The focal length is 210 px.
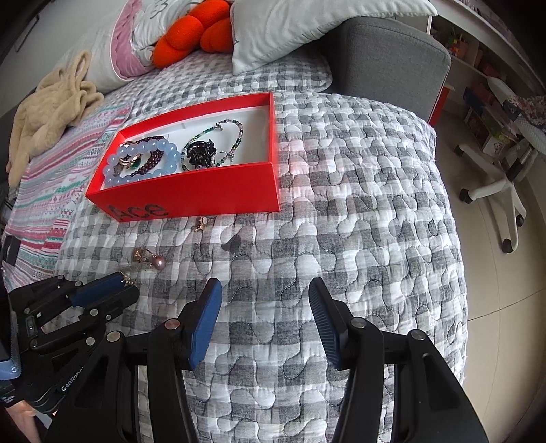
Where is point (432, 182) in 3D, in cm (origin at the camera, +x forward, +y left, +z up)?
(16.9, -17.6, 5.1)

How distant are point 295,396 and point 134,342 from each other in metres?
0.106

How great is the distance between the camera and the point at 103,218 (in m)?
0.197

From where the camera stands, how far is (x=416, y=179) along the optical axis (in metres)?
0.169

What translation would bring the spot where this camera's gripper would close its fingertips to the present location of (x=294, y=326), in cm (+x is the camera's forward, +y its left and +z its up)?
(0.1, -1.7, -2.8)

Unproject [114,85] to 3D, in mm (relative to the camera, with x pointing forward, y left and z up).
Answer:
(518, 612, 583)

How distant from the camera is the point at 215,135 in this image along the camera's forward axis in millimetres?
169

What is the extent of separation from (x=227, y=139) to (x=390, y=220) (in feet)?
0.508

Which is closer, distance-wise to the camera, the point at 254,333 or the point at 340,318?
the point at 340,318

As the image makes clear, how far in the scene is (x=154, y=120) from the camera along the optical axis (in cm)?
17.5

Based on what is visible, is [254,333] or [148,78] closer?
[254,333]

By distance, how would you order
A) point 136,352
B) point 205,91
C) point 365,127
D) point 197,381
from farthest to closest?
1. point 205,91
2. point 365,127
3. point 197,381
4. point 136,352

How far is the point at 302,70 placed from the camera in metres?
0.310

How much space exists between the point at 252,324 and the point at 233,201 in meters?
0.091

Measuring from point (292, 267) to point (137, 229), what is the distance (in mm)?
155

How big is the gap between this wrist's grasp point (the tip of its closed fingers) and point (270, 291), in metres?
0.014

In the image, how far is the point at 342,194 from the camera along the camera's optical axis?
17.0cm

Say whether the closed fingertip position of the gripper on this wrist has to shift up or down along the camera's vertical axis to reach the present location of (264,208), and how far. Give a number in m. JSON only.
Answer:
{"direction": "up", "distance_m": 0.054}

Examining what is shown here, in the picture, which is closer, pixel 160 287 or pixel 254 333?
pixel 254 333

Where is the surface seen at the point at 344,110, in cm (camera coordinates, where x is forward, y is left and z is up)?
(22.0, -9.8, 15.2)

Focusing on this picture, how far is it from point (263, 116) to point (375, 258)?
0.489 feet

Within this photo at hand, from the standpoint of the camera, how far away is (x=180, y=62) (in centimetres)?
47.8

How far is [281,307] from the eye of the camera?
13.7 cm

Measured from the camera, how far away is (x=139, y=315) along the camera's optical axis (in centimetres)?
14.4

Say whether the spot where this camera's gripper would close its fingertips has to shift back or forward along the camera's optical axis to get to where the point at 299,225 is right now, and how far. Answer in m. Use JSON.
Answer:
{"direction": "forward", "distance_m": 0.035}

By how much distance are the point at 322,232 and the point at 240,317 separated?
8.8cm

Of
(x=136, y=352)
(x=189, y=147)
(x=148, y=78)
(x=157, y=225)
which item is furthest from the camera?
(x=148, y=78)
